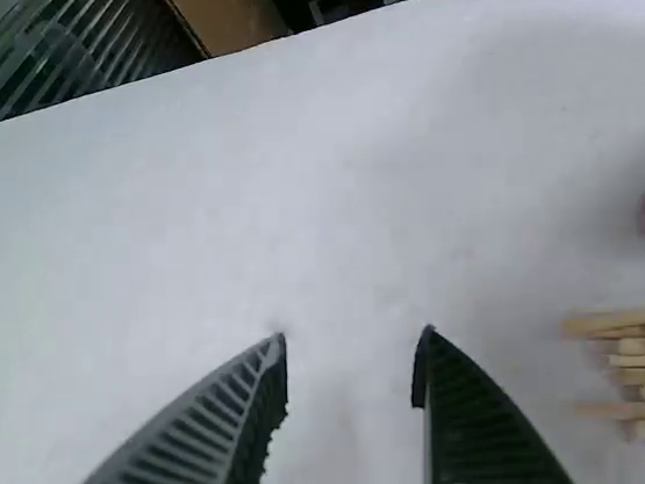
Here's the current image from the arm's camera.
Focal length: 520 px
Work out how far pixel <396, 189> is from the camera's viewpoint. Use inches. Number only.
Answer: 10.2
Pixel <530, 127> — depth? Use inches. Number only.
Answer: 9.9
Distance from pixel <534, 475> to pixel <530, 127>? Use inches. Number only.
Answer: 7.9
